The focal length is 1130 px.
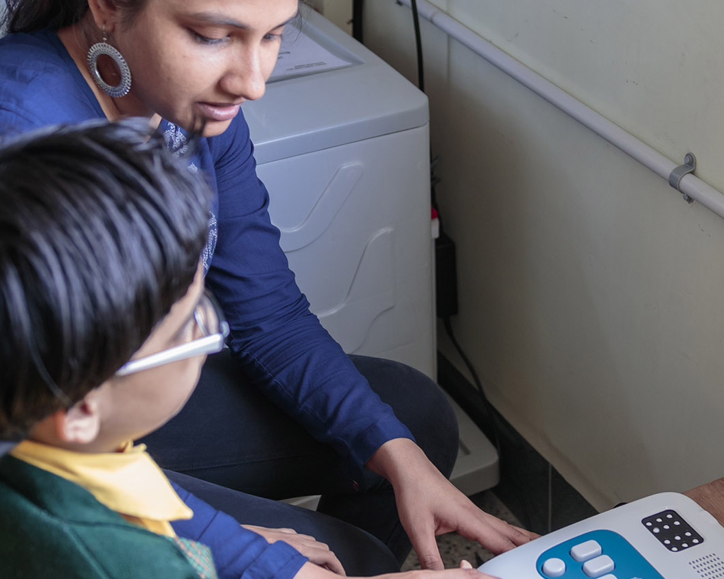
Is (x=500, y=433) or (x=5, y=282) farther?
(x=500, y=433)

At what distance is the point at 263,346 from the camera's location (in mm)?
1309

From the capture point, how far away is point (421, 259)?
1713 mm

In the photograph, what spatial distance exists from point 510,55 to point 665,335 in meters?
0.45

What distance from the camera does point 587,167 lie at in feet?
4.69

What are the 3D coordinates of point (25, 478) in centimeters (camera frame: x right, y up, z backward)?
(-20, -12, -71)

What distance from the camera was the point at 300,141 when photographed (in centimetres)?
153

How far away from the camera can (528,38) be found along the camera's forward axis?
149 cm

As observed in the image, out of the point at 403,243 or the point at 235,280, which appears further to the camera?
the point at 403,243

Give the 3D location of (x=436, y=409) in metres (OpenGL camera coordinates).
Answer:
(0.09, -0.15, -1.36)

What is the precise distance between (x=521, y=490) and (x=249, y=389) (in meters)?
0.69

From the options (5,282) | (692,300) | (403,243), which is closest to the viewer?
(5,282)

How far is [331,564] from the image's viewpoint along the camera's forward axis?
3.46ft

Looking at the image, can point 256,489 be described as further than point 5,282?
Yes

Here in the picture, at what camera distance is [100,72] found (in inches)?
42.7

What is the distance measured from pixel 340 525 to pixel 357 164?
58 centimetres

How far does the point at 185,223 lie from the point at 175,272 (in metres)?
0.03

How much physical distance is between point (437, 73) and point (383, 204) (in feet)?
0.89

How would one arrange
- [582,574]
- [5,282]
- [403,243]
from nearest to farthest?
[5,282] < [582,574] < [403,243]

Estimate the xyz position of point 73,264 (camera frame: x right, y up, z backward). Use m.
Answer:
(-0.15, 0.01, -0.62)

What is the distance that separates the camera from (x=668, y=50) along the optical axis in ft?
3.97

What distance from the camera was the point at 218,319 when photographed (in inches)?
30.3

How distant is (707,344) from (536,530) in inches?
26.4
